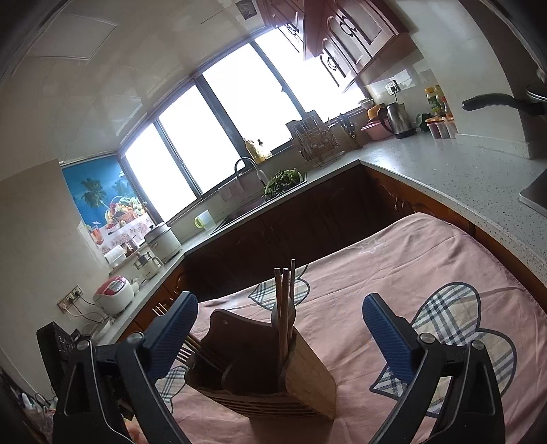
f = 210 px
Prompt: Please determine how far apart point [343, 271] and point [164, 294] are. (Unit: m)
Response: 1.24 m

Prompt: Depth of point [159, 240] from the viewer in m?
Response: 1.60 m

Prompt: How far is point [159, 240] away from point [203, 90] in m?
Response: 1.55 m

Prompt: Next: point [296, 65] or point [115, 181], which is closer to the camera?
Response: point [296, 65]

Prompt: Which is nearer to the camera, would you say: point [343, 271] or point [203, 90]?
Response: point [343, 271]

